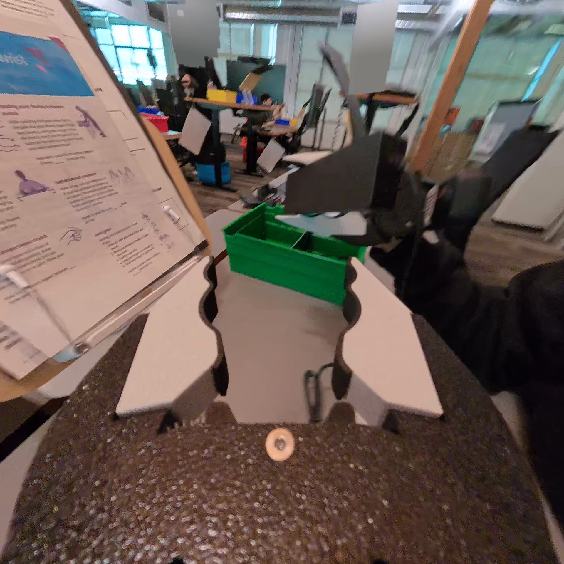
Measured from the camera, the closer of the point at (501, 87) and the point at (464, 17) is the point at (464, 17).
Looking through the camera, the point at (545, 280) is about 30 centimeters away.
In this image, the depth of the point at (247, 320) is roughly 43 centimeters.
The point at (184, 304) is at a depth of 9 centimeters.
The scene depth at the point at (382, 394) is 6 centimeters.
